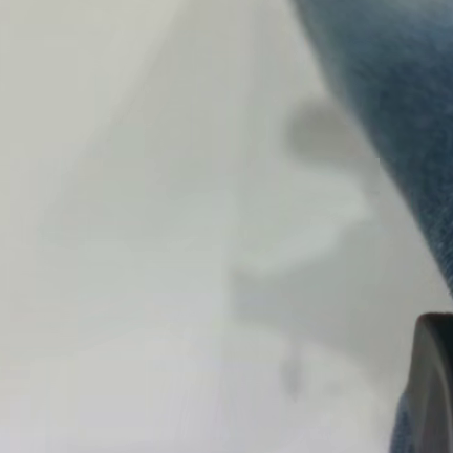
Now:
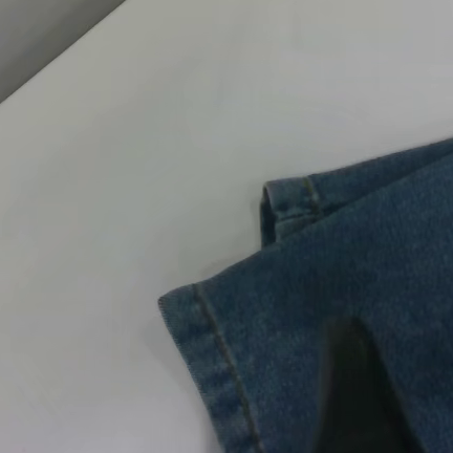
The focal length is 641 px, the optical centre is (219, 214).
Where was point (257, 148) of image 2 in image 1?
out of view
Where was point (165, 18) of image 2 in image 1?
out of view
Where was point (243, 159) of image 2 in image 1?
out of view
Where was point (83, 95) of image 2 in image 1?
out of view
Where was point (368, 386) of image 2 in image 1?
on the gripper
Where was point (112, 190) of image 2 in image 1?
out of view
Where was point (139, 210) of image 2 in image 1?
out of view
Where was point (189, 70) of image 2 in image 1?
out of view
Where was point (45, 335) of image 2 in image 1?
out of view
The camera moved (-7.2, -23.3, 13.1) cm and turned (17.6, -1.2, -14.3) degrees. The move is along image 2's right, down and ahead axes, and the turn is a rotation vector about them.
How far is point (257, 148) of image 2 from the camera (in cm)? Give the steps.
Match in image 1: out of view, so can't triangulate
Estimated depth ~ 27.9 cm
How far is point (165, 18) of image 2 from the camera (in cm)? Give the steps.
Match in image 1: out of view, so can't triangulate
Estimated depth ~ 31.2 cm
